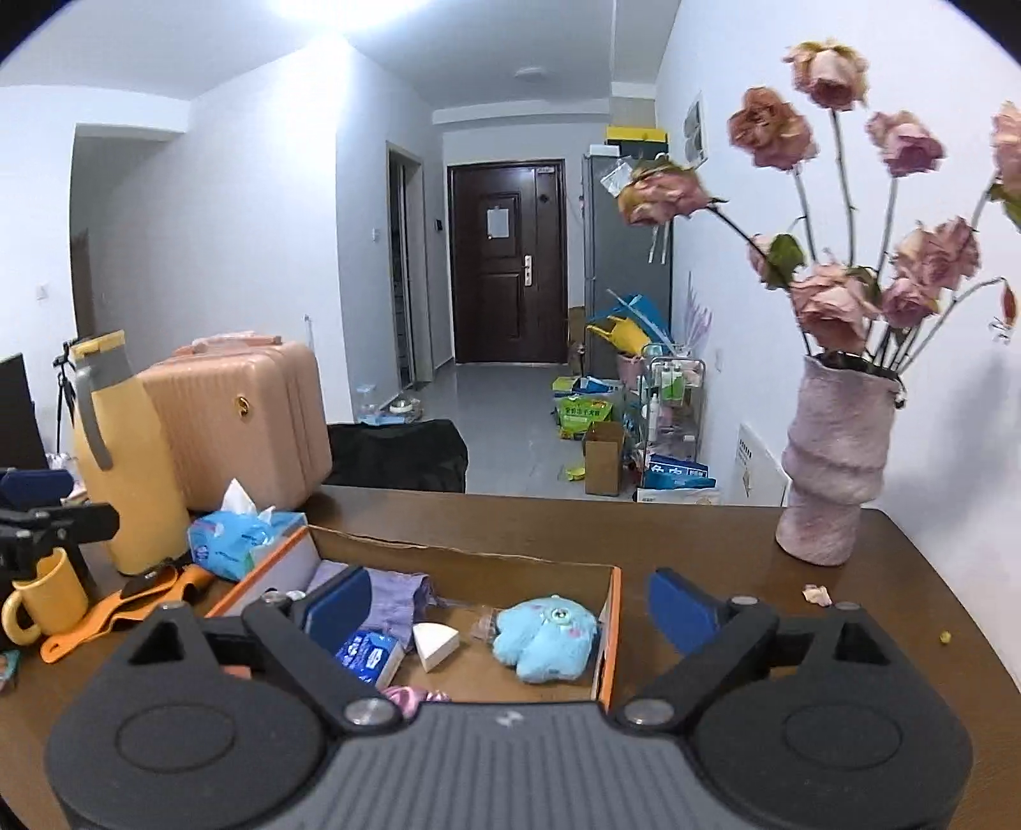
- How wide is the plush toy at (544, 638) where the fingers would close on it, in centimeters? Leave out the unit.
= 8.1
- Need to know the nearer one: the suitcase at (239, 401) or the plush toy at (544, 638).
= plush toy
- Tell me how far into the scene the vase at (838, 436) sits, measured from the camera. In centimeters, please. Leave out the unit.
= 40.9
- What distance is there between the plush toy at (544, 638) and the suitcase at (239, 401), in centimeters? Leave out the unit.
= 45.1
